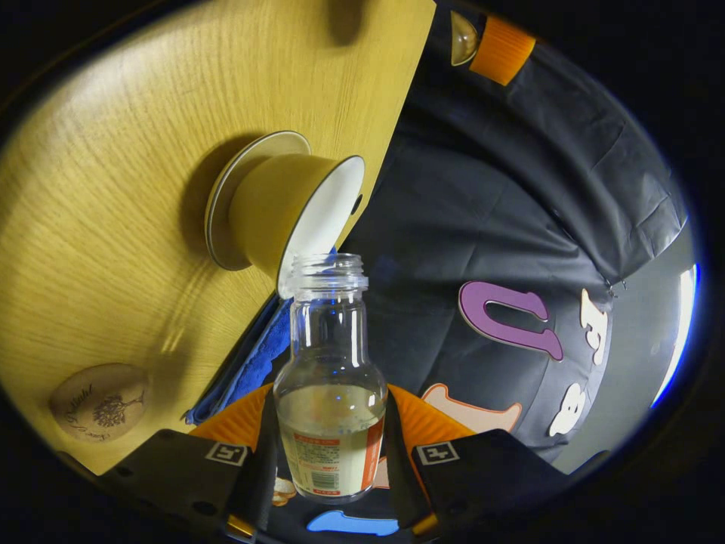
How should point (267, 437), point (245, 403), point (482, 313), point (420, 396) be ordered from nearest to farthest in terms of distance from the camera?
point (267, 437)
point (245, 403)
point (420, 396)
point (482, 313)

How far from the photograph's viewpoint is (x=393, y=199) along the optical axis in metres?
0.649

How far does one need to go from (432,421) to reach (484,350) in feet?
1.928

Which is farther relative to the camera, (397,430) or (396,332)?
(396,332)

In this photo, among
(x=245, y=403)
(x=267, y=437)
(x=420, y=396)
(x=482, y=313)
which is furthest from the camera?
(x=482, y=313)

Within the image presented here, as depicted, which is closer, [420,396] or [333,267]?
[333,267]

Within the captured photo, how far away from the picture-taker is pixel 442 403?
1.609ft

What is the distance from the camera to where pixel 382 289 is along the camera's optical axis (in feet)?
2.016

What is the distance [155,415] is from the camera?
142 millimetres

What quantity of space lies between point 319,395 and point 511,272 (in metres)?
0.775

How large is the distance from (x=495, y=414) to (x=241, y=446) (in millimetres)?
678

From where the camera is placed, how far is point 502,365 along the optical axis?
55.0 cm

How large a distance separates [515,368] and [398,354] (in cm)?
36.7

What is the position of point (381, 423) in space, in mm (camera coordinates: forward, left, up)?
(106, -13, -91)

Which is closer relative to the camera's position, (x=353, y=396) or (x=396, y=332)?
(x=353, y=396)

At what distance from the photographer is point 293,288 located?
4.46 inches

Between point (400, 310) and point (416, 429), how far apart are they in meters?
0.523

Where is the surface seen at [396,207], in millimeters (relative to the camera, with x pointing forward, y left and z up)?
(645, -98, 202)

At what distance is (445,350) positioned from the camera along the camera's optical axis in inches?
22.47

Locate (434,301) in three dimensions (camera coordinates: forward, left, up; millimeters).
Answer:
(599, -187, -83)

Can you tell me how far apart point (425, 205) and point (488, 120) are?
543mm

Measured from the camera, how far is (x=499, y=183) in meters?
0.625

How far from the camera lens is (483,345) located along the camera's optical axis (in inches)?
22.67
